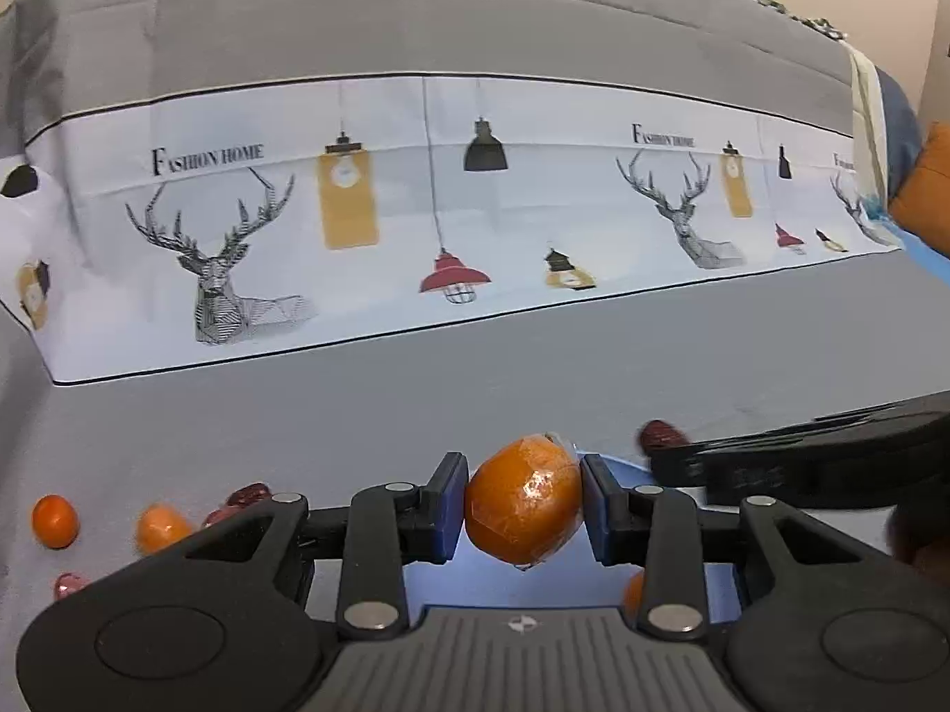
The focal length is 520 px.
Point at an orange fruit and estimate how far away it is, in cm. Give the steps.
Location: (524, 495)
Endpoints: (479, 547), (571, 456)
Span in the image = √((571 - 479)² + (547 - 456)²) = 129 px
True span ≈ 3.6 cm
Depth = focal length × true span / span in the image = 520 × 3.6 / 129 = 14.5 cm
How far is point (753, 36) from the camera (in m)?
0.771
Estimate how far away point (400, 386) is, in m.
0.424
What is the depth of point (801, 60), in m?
0.849
